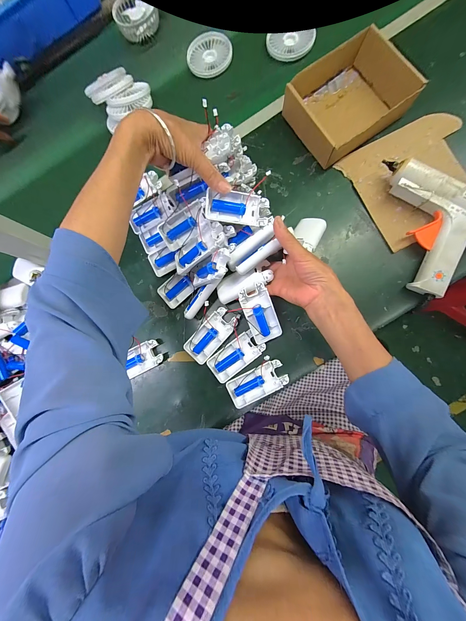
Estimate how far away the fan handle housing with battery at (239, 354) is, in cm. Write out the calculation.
Endpoints: (217, 380), (265, 343)
Real span ≈ 9.8 cm
Apparent span = sqrt((265 - 217)^2 + (380 - 343)^2) = 61 px
Focal length ≈ 230 px
Depth = focal length * real span / apparent span = 230 * 9.8 / 61 = 37.0 cm
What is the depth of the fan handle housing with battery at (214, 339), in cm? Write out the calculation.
Endpoints: (238, 314), (196, 361)
Real span ≈ 10.6 cm
Apparent span = sqrt((238 - 196)^2 + (361 - 314)^2) = 63 px
Depth = focal length * real span / apparent span = 230 * 10.6 / 63 = 38.7 cm
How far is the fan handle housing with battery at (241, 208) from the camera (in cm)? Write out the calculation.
Endpoints: (205, 204), (270, 212)
Real span ≈ 9.7 cm
Apparent span = sqrt((270 - 205)^2 + (212 - 204)^2) = 65 px
Depth = focal length * real span / apparent span = 230 * 9.7 / 65 = 34.3 cm
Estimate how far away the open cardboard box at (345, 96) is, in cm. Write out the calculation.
Endpoints: (296, 135), (404, 56)
Real span ≈ 22.3 cm
Apparent span = sqrt((404 - 296)^2 + (135 - 56)^2) = 134 px
Depth = focal length * real span / apparent span = 230 * 22.3 / 134 = 38.3 cm
